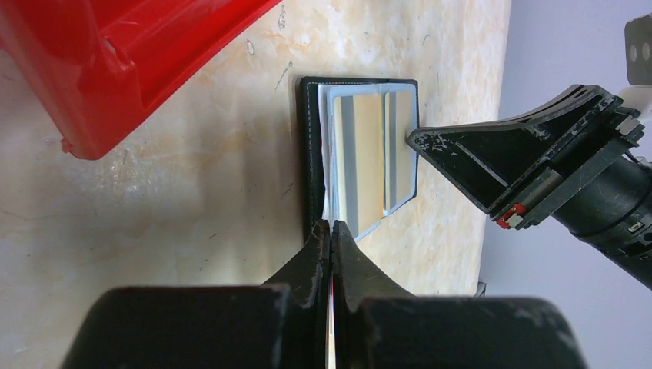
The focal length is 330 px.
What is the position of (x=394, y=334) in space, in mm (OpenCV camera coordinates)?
(6, 14, 31)

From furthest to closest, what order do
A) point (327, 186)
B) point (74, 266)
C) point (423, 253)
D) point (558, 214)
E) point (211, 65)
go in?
1. point (423, 253)
2. point (558, 214)
3. point (327, 186)
4. point (211, 65)
5. point (74, 266)

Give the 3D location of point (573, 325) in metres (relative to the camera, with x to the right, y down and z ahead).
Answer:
(0.023, 0.013, 0.031)

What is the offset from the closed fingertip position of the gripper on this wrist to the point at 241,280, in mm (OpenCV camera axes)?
(-41, 25, 3)

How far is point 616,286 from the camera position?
1.964 feet

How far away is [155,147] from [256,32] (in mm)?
66

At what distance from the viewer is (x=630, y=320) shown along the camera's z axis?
590 millimetres

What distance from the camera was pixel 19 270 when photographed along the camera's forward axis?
88 millimetres

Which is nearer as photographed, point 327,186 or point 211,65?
point 211,65

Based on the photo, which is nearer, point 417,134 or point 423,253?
point 417,134

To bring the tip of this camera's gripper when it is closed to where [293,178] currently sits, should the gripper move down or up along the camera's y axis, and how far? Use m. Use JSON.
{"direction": "up", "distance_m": 0.022}

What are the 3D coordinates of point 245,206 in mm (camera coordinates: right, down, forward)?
(-39, 10, 149)

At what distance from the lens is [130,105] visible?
0.069 metres

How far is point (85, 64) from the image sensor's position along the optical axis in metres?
0.052

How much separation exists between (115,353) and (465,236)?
549mm

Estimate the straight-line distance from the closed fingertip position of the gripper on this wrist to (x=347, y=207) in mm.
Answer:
48

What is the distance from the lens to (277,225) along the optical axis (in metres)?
0.167

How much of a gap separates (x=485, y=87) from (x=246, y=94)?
1.575 ft

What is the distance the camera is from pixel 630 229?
0.204m

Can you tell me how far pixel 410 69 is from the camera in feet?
0.913

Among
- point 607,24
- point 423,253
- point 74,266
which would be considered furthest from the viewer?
point 607,24

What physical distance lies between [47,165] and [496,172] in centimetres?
24.0

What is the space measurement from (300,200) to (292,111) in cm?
4.7

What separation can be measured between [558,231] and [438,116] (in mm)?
478

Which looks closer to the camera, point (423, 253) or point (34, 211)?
point (34, 211)

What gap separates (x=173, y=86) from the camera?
0.082 meters

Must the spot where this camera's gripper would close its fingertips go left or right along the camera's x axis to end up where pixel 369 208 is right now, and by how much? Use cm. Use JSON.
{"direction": "right", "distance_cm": 2.5}
